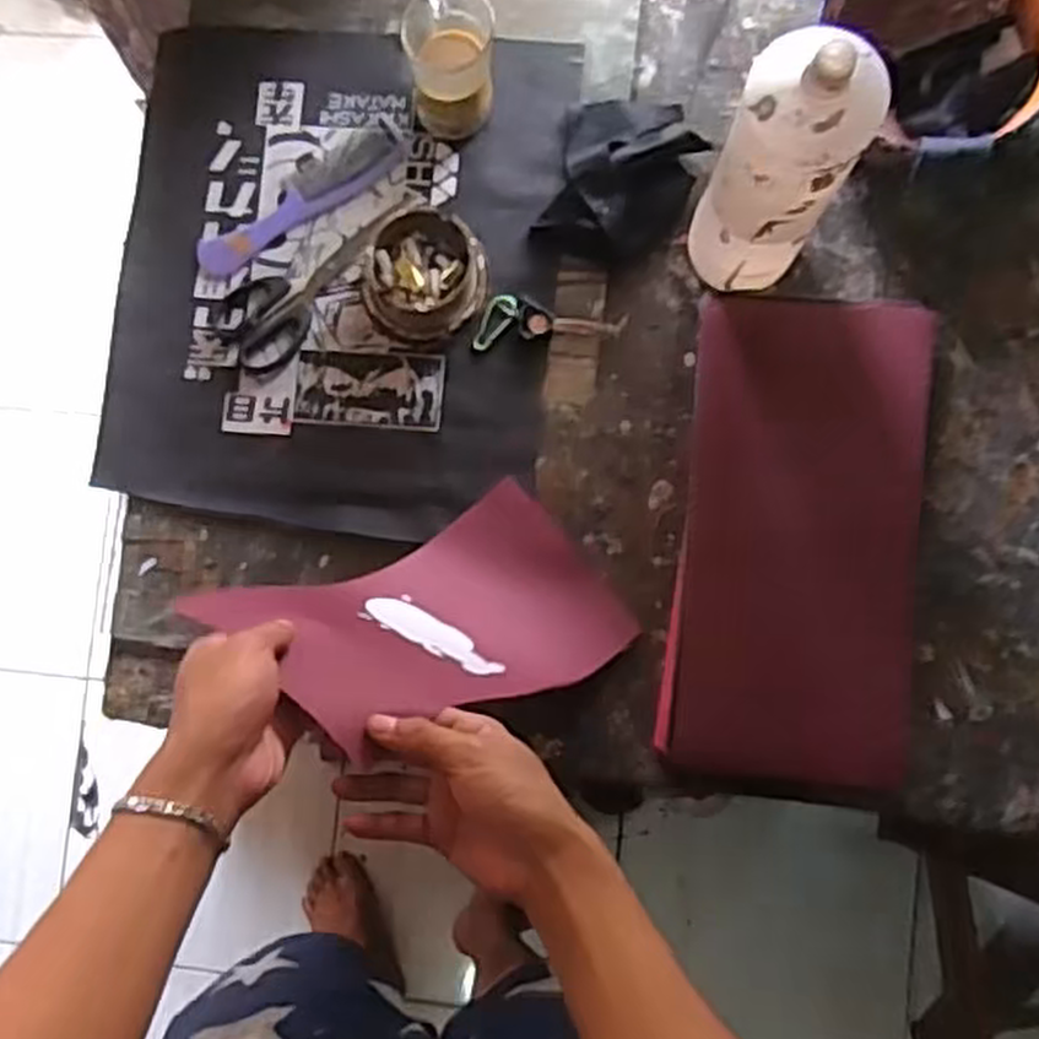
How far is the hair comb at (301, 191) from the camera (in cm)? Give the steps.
Edge pixels: (197, 264), (401, 135)
Real size ≈ 20.2 cm
Size in the image = √((401 - 197)² + (264 - 135)²) = 241 px
Focal length ≈ 970 px
Distance from the camera = focal length · real size / size in the image = 970 · 20.2 / 241 = 81.3 cm
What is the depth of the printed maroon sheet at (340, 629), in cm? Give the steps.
Edge pixels: (177, 606), (636, 635)
Real size ≈ 31.6 cm
Size in the image = √((636 - 177)² + (635 - 606)²) = 460 px
Distance from the camera = focal length · real size / size in the image = 970 · 31.6 / 460 = 66.6 cm
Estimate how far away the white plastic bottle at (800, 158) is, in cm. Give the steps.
Edge pixels: (847, 29), (728, 292)
Real size ≈ 19.5 cm
Size in the image = √((847 - 728)² + (292 - 29)²) = 289 px
Distance from the camera = focal length · real size / size in the image = 970 · 19.5 / 289 = 65.4 cm
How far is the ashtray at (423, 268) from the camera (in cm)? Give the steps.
Edge pixels: (423, 206), (423, 345)
Real size ≈ 11.2 cm
Size in the image = 345 - 206 = 139 px
Distance from the camera = focal length · real size / size in the image = 970 · 11.2 / 139 = 78.2 cm
